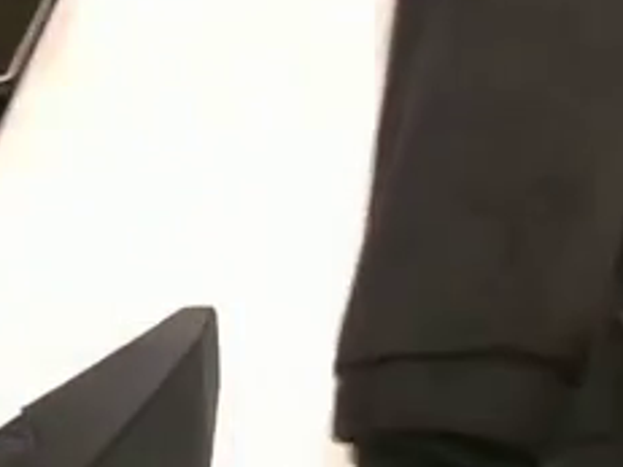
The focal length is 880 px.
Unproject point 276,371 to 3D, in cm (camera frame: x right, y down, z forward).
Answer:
(-0.7, 2.6, 16.9)

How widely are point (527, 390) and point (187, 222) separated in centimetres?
8.1

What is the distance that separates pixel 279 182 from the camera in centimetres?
18.4

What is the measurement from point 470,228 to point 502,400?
0.094 feet

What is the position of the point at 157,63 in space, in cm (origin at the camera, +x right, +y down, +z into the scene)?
(-3.5, -3.9, 19.7)

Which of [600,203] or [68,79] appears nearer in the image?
[600,203]

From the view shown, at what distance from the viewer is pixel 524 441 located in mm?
131

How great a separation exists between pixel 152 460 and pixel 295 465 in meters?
0.09

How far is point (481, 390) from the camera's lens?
0.437 ft

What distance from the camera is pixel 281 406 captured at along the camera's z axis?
0.17 m

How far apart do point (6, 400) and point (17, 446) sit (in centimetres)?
11.0

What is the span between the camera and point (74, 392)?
0.08m

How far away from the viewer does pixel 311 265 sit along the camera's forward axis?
0.579 ft

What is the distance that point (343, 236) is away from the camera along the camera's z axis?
17.8cm

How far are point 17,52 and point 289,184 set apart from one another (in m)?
0.07

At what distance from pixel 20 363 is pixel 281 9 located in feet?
0.32

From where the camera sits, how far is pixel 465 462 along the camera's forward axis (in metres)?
0.14

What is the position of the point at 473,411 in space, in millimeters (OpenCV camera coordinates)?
(25, 27, 132)

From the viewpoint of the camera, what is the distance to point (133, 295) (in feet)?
0.58
